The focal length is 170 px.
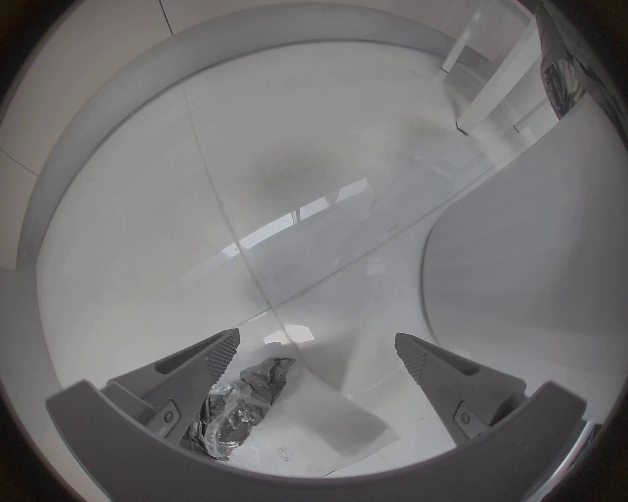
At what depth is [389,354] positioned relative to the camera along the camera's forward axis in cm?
13.6

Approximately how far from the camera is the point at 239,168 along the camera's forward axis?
160mm

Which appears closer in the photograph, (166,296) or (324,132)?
(166,296)

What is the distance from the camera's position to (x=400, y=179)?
0.172m

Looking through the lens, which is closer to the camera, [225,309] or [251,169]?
[225,309]

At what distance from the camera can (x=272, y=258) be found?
14.7 cm

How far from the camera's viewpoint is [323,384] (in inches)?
4.97

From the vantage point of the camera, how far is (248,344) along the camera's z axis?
0.131m

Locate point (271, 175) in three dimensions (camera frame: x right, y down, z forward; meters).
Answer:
(-0.043, -0.077, 0.161)

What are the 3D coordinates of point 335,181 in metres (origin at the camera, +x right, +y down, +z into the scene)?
(0.022, -0.071, 0.164)

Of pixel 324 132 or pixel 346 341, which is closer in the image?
pixel 346 341

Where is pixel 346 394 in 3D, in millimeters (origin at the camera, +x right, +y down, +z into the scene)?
(31, 136, 128)

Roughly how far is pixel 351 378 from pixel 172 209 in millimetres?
249

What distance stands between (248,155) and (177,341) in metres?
0.207

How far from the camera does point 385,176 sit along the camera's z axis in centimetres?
17.1

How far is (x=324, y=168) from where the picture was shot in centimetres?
16.6

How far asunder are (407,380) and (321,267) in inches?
5.74

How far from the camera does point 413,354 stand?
0.070 metres

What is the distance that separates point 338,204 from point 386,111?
18.5cm

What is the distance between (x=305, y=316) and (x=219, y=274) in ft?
0.282

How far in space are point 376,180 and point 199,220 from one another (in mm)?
189
